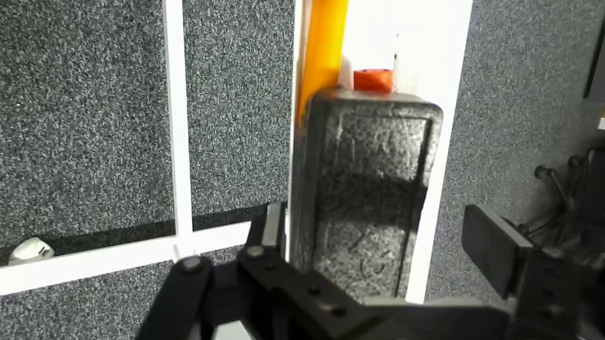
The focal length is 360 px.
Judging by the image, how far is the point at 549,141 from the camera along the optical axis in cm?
187.1

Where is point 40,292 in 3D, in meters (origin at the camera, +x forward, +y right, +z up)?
(0.837, -0.609, -0.287)

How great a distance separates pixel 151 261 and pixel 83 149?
298mm

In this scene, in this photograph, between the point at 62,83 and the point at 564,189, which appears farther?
the point at 564,189

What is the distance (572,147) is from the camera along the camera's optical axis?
6.628 feet

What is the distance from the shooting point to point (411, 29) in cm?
19.0

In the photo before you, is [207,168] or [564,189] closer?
[207,168]

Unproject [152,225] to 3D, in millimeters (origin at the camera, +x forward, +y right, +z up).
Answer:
(929, -386, -144)

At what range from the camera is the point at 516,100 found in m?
1.626

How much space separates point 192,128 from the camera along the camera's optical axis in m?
0.920

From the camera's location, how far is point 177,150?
76.9 cm

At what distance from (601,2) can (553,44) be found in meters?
0.418

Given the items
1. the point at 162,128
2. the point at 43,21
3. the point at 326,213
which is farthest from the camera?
the point at 162,128

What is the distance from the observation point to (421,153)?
142 millimetres

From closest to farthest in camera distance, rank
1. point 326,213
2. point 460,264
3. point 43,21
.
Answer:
point 326,213
point 43,21
point 460,264

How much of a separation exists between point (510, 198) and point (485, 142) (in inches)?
16.80

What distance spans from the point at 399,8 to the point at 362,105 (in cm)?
8.2

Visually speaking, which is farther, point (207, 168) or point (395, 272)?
point (207, 168)

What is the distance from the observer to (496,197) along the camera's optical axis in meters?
1.748

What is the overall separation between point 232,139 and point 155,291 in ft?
1.526

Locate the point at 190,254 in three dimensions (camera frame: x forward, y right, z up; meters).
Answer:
(0.823, -0.256, -0.193)

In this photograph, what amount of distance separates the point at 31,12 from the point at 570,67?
2.156m

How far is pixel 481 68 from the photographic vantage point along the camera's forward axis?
1.443m
